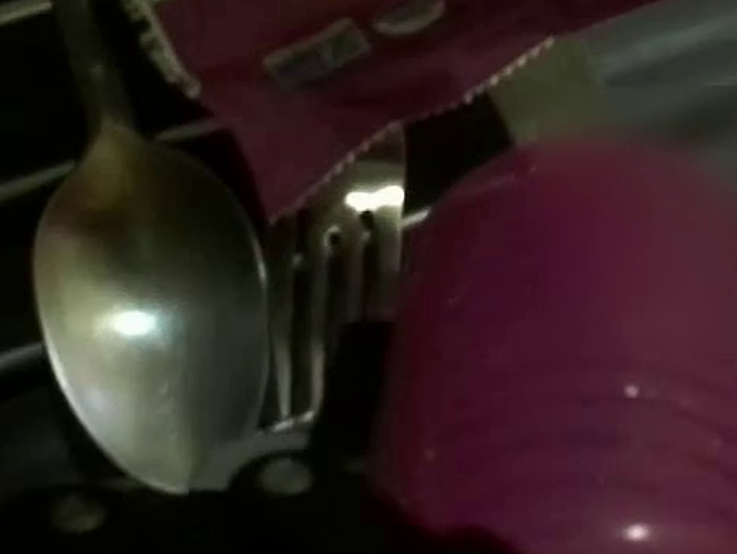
which one is more distant the cup at x=601, y=359 or point x=363, y=543
Answer:
The cup at x=601, y=359
Looking at this photo, what's the depth of point x=401, y=203?
Answer:
8.3 inches
How far from the camera would you say point x=661, y=380 is?
Answer:
5.8 inches
I'd like to know the distance between point x=363, y=543 and point x=298, y=248.
Answer:
4.7 inches
